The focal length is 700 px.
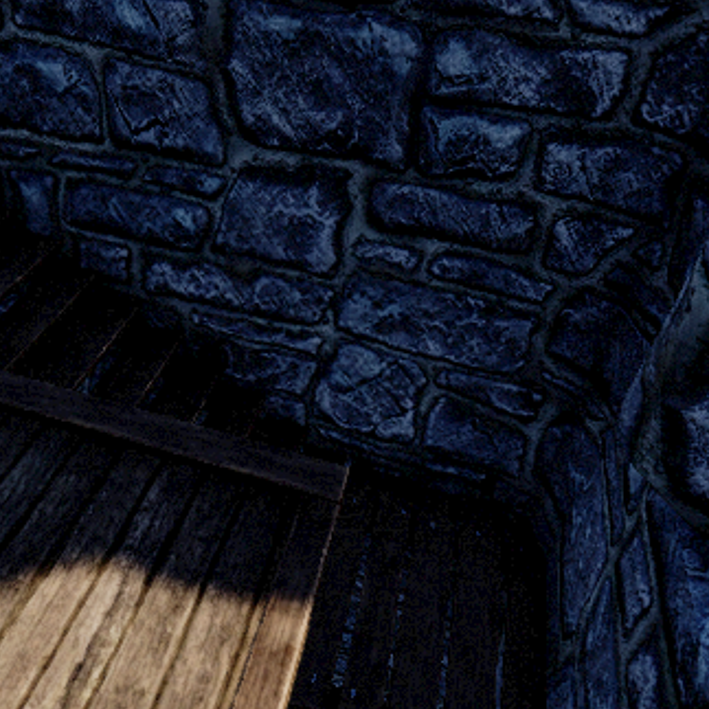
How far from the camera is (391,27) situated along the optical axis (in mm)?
3571

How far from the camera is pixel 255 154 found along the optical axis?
163 inches

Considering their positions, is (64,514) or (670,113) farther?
(670,113)

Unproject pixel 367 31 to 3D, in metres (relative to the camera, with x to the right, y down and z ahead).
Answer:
(0.06, -1.70, 3.60)

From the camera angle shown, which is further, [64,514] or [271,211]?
[271,211]

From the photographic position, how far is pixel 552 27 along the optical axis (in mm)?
3457

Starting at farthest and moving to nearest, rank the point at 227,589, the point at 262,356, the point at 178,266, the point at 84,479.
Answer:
the point at 262,356
the point at 178,266
the point at 84,479
the point at 227,589

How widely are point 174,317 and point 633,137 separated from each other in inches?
124

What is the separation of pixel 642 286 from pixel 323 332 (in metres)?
1.96

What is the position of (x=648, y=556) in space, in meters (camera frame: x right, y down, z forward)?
(1.25, 0.86, 3.36)

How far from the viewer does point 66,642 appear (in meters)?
2.28

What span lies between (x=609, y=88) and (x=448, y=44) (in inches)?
32.0

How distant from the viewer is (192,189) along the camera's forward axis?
4368 mm

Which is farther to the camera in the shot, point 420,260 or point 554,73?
point 420,260

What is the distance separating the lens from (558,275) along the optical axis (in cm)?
426

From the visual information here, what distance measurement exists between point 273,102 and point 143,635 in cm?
287

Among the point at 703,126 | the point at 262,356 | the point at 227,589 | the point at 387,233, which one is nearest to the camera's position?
the point at 227,589

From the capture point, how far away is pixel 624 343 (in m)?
4.17

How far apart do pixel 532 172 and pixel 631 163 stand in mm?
474

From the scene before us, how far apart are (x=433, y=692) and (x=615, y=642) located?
1.23 meters

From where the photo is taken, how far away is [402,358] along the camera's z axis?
4.86 m

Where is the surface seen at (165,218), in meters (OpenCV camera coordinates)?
(-1.28, -0.92, 4.54)

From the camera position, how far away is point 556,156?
3842 millimetres
